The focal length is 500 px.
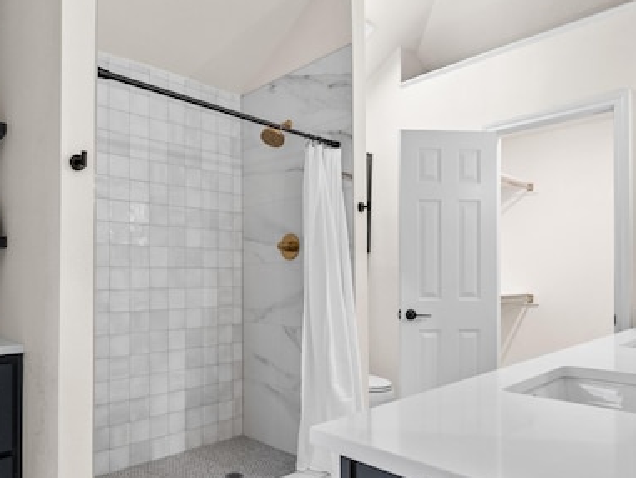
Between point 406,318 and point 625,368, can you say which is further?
point 406,318

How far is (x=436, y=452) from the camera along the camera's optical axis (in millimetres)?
811

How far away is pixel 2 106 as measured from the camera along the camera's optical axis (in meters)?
2.03

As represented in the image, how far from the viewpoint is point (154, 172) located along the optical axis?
9.12 ft

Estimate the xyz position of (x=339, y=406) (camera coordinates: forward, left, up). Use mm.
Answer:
(2409, -97, -826)

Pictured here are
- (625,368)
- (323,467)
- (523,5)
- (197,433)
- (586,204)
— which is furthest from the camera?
(586,204)

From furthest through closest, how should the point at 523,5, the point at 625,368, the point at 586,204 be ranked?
1. the point at 586,204
2. the point at 523,5
3. the point at 625,368

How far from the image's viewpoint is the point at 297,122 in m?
2.88

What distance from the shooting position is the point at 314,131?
2.79 meters

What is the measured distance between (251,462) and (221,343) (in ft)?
2.42

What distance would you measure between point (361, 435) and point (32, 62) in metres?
1.72

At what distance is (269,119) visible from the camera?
3.06 m

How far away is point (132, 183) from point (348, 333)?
1428 mm

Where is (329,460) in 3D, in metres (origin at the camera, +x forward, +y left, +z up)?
(2.41, -0.05, -1.10)

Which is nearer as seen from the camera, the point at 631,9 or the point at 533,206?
the point at 631,9

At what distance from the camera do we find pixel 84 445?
1.48 m

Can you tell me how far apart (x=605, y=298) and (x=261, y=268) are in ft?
9.87

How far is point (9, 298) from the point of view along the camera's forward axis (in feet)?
6.15

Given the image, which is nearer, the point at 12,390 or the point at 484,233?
the point at 12,390

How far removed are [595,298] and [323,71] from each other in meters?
3.12

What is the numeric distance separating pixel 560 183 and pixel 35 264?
4377mm

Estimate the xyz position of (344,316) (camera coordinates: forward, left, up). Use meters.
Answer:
(2.46, -0.12, -0.39)

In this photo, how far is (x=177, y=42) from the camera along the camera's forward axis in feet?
9.05
